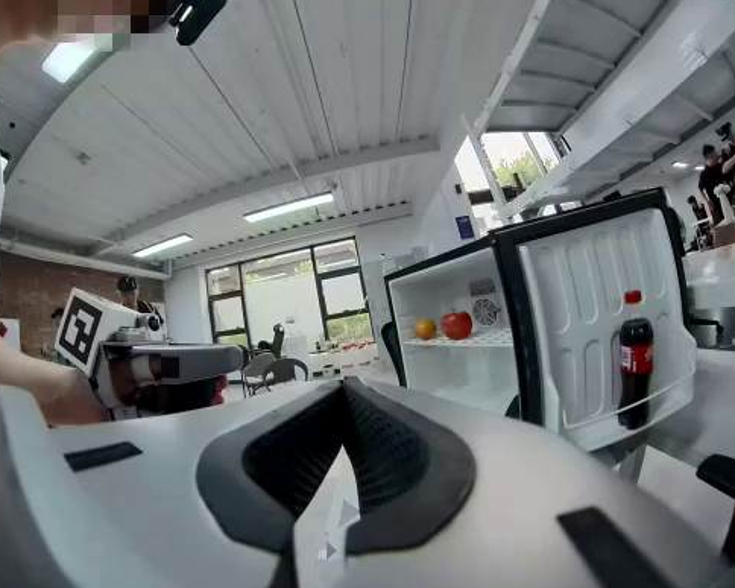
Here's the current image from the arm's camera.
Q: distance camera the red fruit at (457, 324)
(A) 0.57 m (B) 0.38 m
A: A
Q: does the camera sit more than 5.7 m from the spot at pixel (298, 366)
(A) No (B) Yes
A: A
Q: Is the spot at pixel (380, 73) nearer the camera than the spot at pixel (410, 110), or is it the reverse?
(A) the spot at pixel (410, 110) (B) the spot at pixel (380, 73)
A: B
